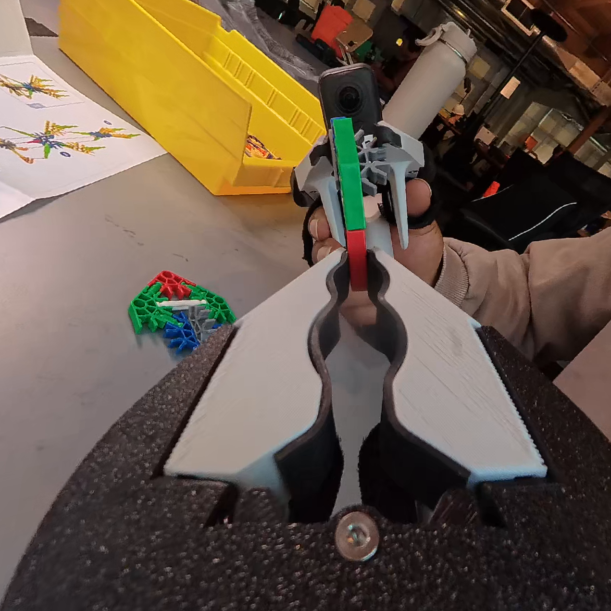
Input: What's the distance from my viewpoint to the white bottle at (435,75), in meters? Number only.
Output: 0.667
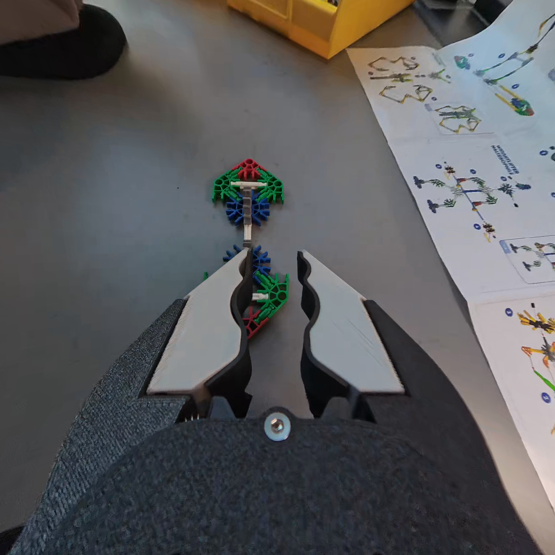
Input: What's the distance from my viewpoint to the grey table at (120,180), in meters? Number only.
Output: 0.211
